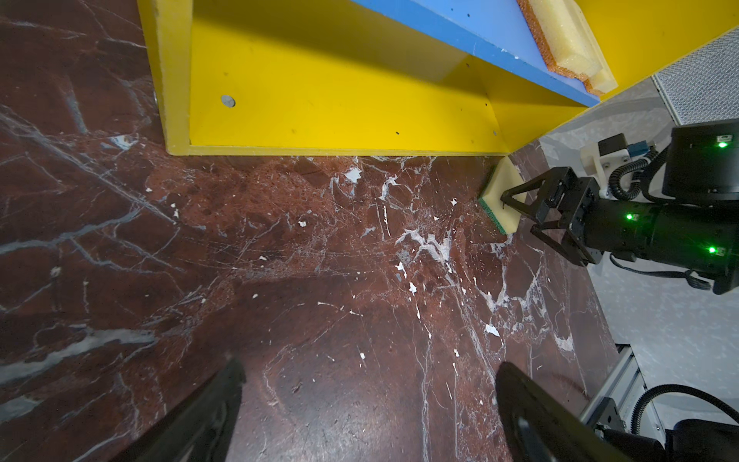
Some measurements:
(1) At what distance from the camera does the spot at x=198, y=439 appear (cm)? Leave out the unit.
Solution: 7
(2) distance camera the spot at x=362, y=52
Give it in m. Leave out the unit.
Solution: 0.31
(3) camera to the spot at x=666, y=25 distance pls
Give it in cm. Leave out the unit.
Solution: 31
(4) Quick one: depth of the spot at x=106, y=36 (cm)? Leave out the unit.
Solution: 18
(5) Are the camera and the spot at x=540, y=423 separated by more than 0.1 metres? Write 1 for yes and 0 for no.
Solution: 0
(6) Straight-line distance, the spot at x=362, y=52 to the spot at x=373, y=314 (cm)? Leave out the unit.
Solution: 28
